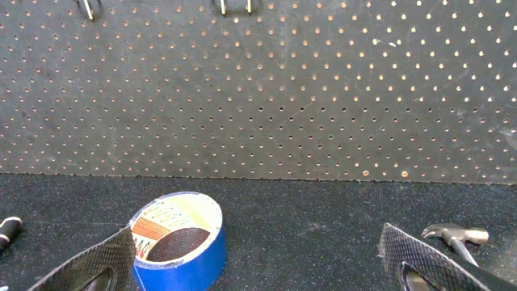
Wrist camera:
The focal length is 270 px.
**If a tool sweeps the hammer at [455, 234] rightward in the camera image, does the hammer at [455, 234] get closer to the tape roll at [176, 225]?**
no

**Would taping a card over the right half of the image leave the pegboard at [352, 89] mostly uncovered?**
no

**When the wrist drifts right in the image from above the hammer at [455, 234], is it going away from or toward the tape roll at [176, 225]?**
away from

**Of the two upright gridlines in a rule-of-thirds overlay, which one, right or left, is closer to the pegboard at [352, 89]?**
right

